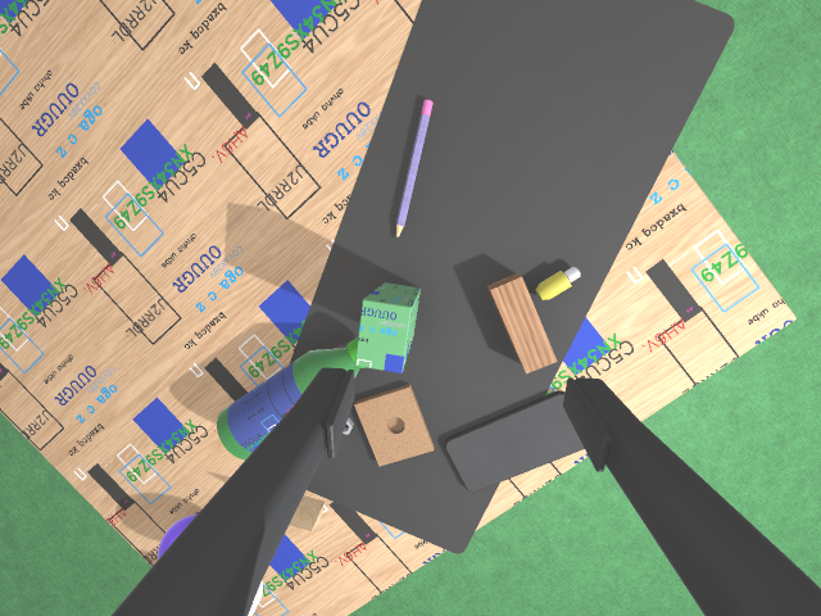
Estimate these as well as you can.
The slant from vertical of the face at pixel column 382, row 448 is 90°.
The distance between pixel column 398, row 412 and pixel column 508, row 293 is 17.8 centimeters.
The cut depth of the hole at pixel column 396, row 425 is 0.8 centimeters.
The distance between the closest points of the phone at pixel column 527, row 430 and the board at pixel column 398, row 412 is 1.2 centimeters.
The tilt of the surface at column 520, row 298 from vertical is 90°.
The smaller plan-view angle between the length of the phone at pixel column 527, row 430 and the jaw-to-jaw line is 28°.
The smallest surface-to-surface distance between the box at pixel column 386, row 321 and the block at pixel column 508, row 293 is 6.9 centimeters.
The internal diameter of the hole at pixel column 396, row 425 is 2.0 centimeters.
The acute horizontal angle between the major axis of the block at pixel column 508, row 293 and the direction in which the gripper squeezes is 64°.
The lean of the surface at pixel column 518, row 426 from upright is 90°.
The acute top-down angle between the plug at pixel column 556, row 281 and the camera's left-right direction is 34°.
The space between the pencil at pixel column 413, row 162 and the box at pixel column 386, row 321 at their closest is 4.6 centimeters.
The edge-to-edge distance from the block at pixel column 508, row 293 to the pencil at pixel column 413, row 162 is 10.5 centimeters.
